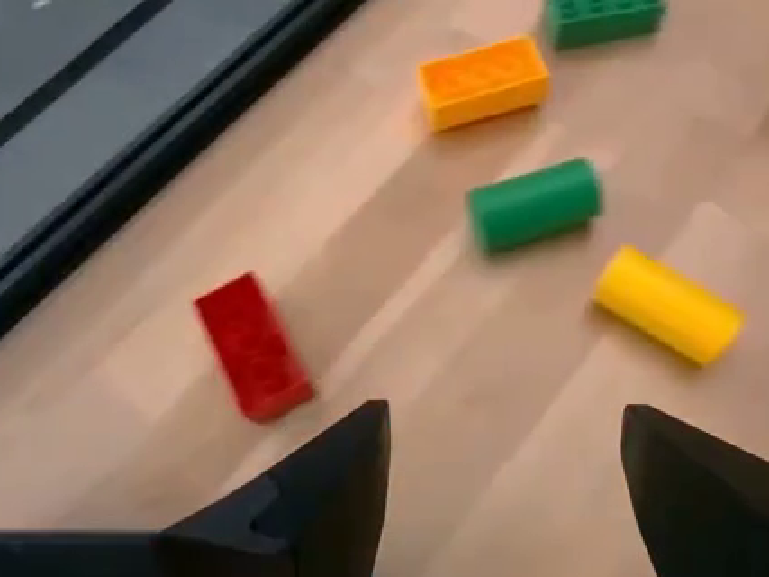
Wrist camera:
Prompt: Turn this picture through a half turn: is the green cylinder near (537, 204) then on the right or left of it?
Response: left

Prompt: Shifting the yellow cylinder near (670, 305) which way, right or left in the camera view, would widen the horizontal gap between it and the red brick near (253, 347)?
Response: right

Prompt: Which way does the red brick near (253, 347) travel if it's shoved inward, toward the photo's middle, right or left?
Response: right

Prompt: If the green cylinder near (537, 204) is struck on the side facing toward the yellow cylinder near (670, 305), which way does it get knocked from the camera's view, right or left?
Response: left

Prompt: If a waterline drawn on the image rose steadily from its bottom edge, which of the yellow cylinder near (670, 305) or the green cylinder near (537, 204) would it reach last?
Response: the green cylinder

